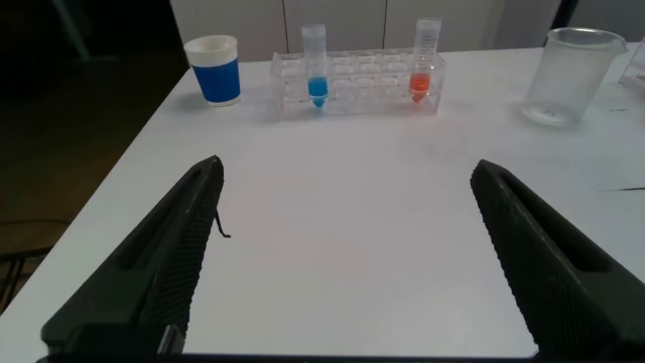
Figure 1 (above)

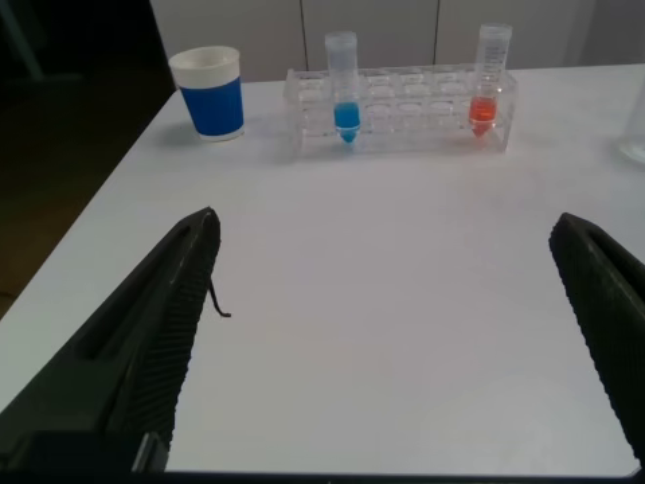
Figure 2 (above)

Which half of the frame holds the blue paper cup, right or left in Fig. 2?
left
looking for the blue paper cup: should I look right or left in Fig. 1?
left
